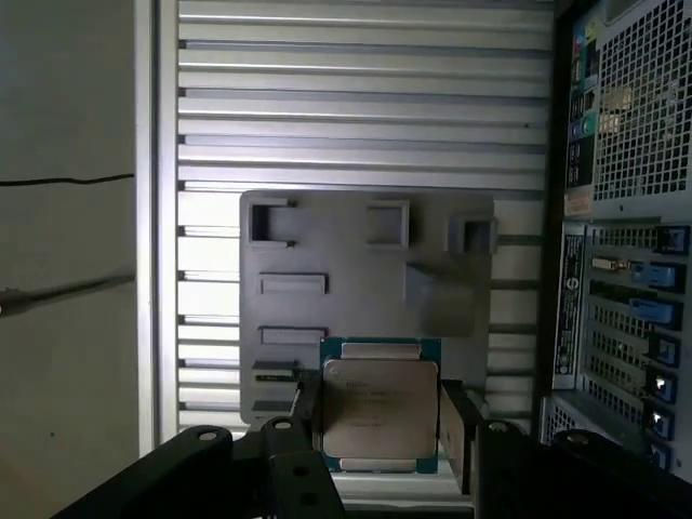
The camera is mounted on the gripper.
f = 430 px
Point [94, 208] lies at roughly 120.5 cm from the camera.
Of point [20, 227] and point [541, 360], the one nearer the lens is point [541, 360].
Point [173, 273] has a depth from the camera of 37.8 cm.
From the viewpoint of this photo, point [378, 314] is 37.3 cm away.
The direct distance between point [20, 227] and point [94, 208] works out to 22.7 cm.
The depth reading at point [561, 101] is 34.4 cm.
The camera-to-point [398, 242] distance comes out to 33.4 cm.
